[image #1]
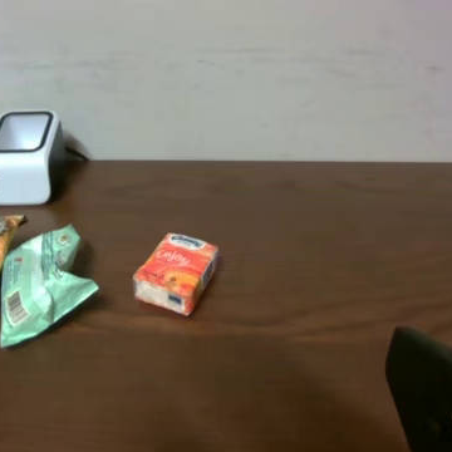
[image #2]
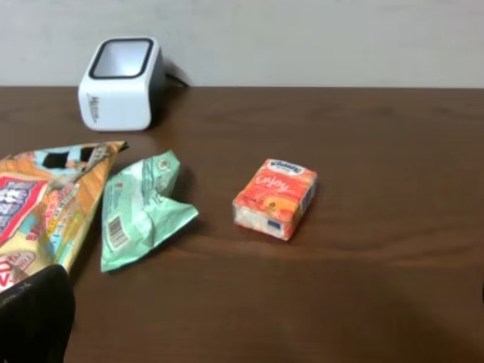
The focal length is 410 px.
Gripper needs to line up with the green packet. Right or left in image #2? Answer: left
